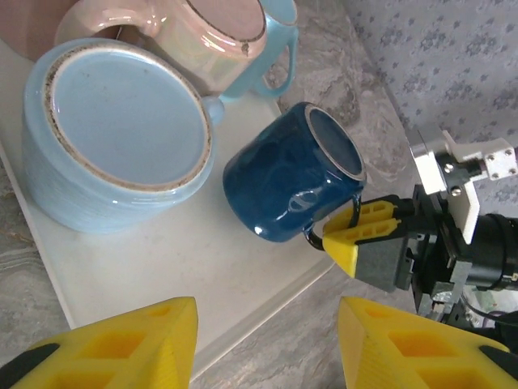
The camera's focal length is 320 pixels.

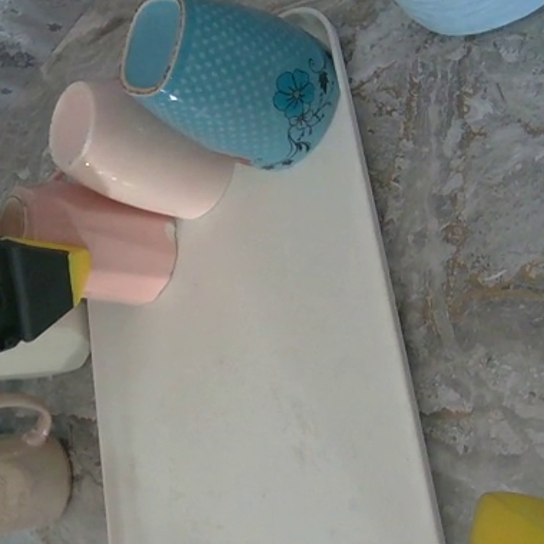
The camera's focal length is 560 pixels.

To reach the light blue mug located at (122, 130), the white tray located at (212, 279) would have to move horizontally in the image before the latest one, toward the left.
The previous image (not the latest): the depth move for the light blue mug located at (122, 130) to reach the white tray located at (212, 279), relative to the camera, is farther
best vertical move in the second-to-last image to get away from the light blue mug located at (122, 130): down
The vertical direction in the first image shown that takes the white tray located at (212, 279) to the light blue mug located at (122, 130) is up.
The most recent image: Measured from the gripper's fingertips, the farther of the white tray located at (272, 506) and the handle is the handle.
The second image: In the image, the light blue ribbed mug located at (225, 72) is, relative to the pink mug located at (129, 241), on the right.
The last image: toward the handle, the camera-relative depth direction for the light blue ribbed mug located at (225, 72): farther
